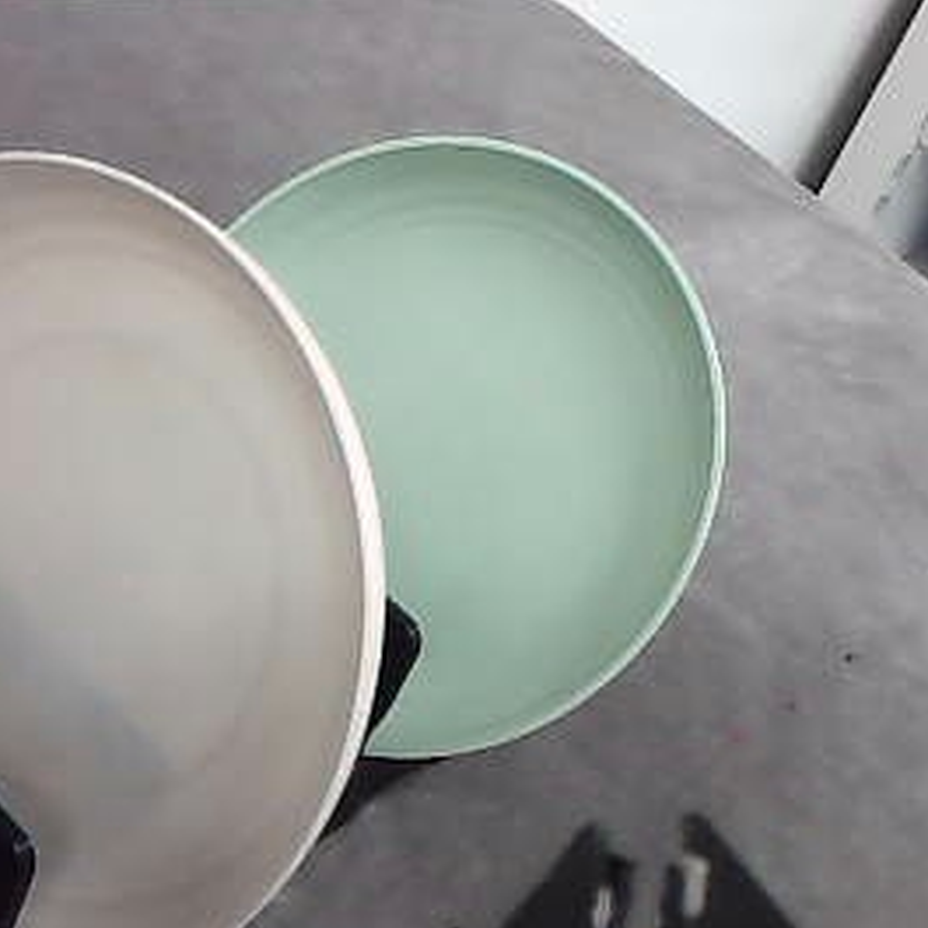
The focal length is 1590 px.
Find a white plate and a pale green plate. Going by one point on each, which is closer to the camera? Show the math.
White plate: at (43, 439), depth ≈ 41.6 cm
Pale green plate: at (516, 341), depth ≈ 53.7 cm
Depths: 41.6 < 53.7
Answer: white plate
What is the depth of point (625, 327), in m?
0.519
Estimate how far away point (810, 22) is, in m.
1.556
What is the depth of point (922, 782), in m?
0.644
